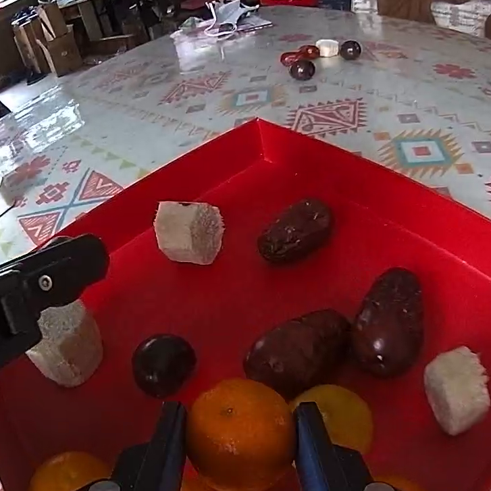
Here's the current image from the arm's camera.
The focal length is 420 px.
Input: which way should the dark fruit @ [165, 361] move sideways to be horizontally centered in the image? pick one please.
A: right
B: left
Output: A
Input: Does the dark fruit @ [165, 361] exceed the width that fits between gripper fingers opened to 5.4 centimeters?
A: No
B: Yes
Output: A
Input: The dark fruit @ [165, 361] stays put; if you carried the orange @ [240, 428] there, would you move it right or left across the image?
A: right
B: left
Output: B
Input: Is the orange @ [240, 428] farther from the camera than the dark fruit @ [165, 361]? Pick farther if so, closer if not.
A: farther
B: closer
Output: B
